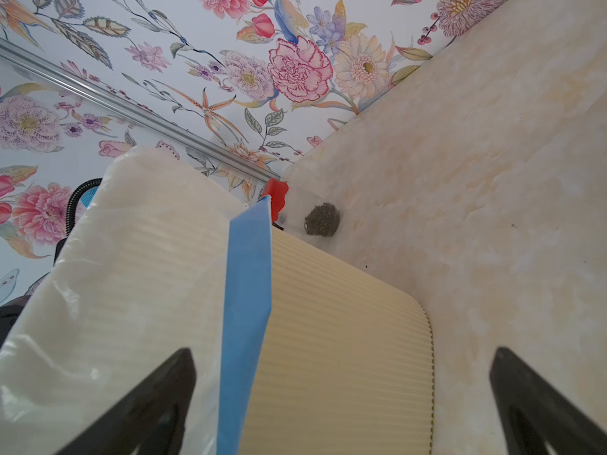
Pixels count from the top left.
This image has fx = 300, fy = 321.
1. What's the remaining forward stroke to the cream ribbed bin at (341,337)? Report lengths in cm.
10.5cm
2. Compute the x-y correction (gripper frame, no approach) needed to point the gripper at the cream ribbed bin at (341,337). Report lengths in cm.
0.2cm to the left, 11.0cm down
